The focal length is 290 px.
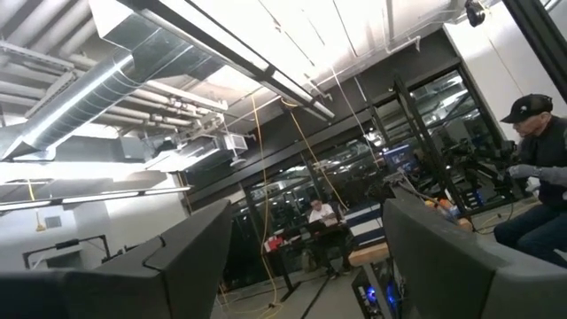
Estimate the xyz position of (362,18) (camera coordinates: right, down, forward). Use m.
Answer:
(0.933, -1.740, 3.441)

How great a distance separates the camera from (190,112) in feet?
13.428

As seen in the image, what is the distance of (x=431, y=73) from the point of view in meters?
4.033

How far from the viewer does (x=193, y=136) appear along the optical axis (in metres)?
4.577

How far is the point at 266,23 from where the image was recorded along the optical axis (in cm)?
300.8

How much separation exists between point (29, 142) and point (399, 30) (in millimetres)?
4404

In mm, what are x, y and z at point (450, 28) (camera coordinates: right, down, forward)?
(2207, -1785, 3797)

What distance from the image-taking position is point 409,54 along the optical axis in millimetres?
4209

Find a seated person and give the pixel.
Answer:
(540,168)

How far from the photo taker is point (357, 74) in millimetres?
4542

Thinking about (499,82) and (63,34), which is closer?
(63,34)

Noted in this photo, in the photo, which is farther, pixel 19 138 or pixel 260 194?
pixel 260 194

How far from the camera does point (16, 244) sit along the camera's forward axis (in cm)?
355.4

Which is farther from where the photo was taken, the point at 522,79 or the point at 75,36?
the point at 522,79

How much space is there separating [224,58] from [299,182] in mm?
3081

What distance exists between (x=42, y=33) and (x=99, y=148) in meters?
1.767

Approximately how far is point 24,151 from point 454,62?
202.81 inches

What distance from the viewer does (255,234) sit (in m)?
4.965
